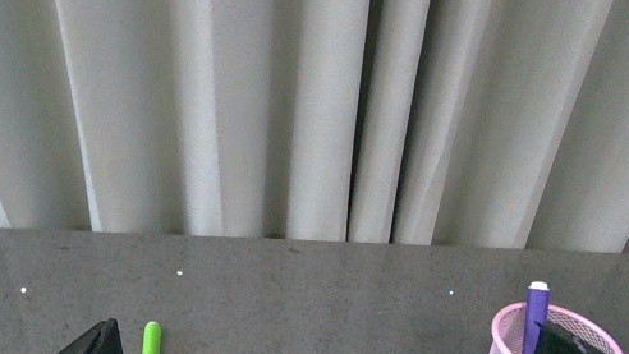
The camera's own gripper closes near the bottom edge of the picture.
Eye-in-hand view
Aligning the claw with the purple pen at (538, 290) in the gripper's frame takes 19 centimetres right and 16 centimetres down.
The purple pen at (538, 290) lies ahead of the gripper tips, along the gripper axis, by 24 centimetres.
